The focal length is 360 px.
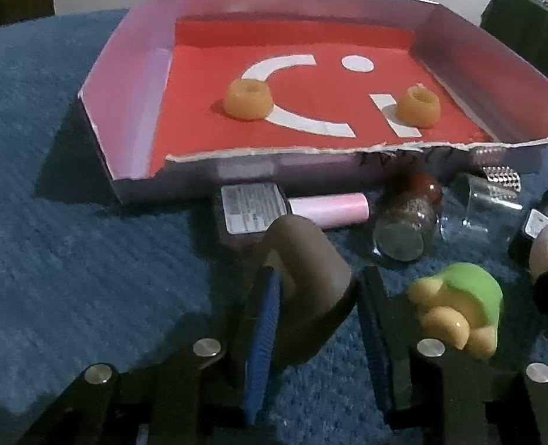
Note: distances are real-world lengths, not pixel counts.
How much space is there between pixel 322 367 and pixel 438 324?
5.0 centimetres

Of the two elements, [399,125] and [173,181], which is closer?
[173,181]

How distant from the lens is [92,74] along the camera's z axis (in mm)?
147

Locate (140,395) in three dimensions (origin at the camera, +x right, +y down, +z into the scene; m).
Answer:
(-0.030, 0.038, 0.070)

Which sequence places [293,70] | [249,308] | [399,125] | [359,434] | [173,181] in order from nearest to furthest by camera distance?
[249,308] < [359,434] < [173,181] < [399,125] < [293,70]

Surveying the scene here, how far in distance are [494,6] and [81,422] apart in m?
1.78

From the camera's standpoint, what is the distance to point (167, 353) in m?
0.14

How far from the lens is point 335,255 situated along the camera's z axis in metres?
0.12

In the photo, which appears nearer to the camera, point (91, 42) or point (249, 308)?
point (249, 308)

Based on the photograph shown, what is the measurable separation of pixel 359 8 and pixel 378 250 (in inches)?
10.97

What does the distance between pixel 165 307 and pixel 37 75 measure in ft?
0.94

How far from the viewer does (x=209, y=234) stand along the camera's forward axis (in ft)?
0.60

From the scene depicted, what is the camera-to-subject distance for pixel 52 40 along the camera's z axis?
1.112 feet

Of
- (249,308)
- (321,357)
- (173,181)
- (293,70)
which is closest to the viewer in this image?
(249,308)

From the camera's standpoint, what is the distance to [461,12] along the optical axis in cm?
122.9

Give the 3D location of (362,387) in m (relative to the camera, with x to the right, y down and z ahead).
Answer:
(0.034, 0.069, 0.135)

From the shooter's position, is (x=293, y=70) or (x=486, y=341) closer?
(x=486, y=341)

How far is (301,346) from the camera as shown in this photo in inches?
4.72

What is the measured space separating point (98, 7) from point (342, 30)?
1215 mm

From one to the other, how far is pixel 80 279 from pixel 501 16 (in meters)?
1.70

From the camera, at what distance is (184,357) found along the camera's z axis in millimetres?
79

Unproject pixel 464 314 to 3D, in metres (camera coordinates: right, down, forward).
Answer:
(0.075, 0.039, 0.128)

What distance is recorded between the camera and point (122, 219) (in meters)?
0.18
